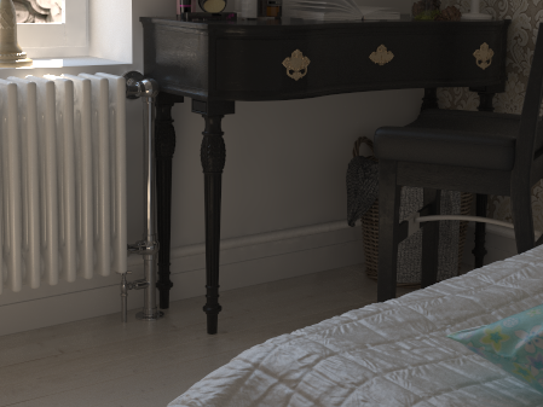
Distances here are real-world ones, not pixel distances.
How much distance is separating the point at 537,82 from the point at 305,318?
1.00 metres

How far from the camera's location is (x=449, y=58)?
306cm

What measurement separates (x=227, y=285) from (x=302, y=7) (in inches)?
33.9

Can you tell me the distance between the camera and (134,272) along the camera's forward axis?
10.1 ft

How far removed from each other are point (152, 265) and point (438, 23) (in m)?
1.06

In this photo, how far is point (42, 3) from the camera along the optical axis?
9.94 ft

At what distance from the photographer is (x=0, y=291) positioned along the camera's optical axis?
8.80 ft

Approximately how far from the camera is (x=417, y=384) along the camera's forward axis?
1218 millimetres

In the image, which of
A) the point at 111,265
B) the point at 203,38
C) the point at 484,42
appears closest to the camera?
the point at 203,38

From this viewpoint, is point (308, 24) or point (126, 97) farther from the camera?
point (126, 97)

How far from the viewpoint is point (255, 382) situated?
4.40ft

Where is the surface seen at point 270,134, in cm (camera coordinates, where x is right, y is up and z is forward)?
(0, 21, 325)

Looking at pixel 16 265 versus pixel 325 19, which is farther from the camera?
pixel 325 19

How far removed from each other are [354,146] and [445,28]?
20.8 inches

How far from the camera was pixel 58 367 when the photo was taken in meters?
2.65

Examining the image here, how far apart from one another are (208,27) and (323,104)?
78 centimetres

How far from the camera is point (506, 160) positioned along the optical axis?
244 cm

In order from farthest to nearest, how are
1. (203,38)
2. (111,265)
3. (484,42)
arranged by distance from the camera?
(484,42)
(111,265)
(203,38)

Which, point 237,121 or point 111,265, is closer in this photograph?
point 111,265

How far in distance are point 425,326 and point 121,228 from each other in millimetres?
1552

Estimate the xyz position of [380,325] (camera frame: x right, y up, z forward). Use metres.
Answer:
(0.14, -0.16, 1.41)

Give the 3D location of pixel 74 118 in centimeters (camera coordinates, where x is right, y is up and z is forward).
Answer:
(-50, 22, 276)

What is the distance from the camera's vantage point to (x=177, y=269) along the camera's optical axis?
10.3 feet
